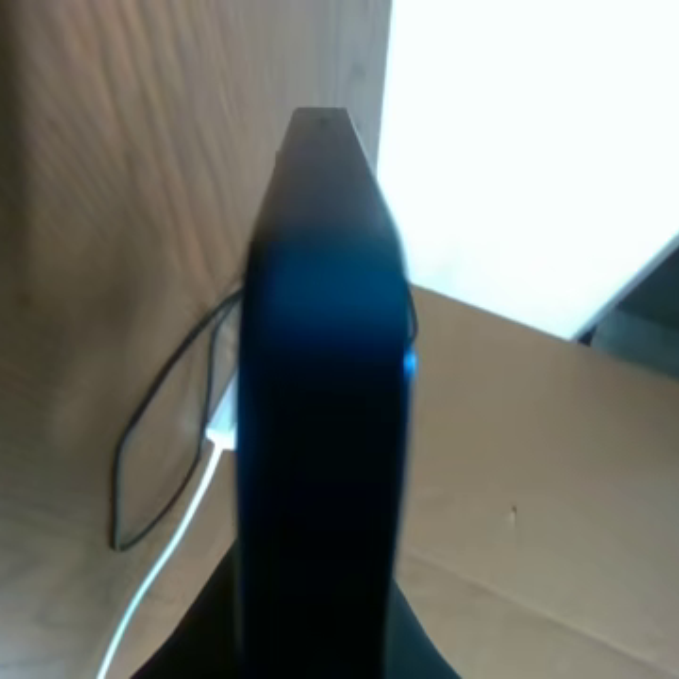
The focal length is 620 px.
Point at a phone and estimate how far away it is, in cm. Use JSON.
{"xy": [325, 378], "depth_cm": 4.8}
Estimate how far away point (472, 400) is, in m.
0.998
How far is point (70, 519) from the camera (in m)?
0.370
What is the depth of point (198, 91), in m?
0.302
